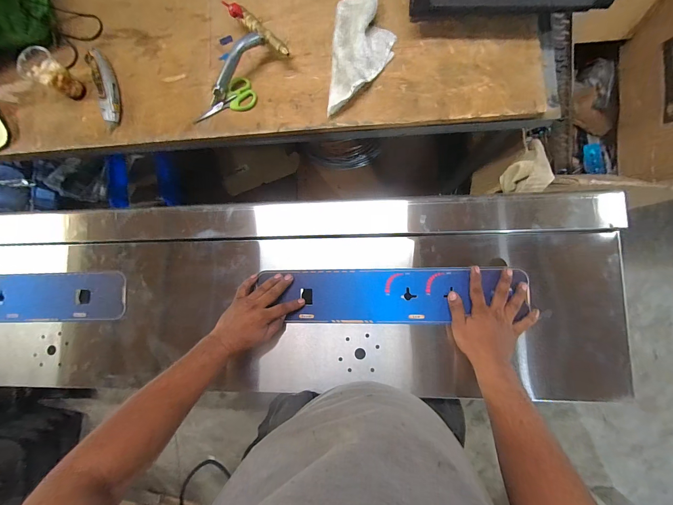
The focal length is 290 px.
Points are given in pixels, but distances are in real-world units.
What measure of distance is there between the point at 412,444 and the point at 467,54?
24.07 inches

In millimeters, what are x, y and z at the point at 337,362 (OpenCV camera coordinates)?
(3, 200, 532)

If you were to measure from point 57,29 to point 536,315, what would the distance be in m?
1.07

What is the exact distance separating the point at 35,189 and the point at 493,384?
1597 millimetres

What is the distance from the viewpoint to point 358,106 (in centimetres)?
52.7

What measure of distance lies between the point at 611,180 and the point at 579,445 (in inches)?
44.06

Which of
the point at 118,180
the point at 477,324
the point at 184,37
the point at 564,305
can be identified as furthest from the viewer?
the point at 118,180

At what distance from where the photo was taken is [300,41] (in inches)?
21.60

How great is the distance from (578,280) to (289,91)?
0.62 meters

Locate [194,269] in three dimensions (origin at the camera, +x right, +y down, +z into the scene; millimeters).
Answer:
(-282, 34, 577)

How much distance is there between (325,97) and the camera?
53.5 centimetres

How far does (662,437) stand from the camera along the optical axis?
44.87 inches

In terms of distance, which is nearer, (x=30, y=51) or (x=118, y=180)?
(x=30, y=51)

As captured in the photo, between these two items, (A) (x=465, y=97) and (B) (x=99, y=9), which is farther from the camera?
(B) (x=99, y=9)

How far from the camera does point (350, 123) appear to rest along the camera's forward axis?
1.715 feet

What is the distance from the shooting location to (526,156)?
65.5cm

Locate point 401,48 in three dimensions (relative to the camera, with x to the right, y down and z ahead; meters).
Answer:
(0.118, -0.368, 0.527)

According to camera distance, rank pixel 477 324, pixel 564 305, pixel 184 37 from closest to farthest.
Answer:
1. pixel 477 324
2. pixel 564 305
3. pixel 184 37

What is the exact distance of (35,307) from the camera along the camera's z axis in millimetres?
606

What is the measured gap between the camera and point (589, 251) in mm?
508

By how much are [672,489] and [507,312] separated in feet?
4.69

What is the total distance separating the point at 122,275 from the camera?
22.90 inches
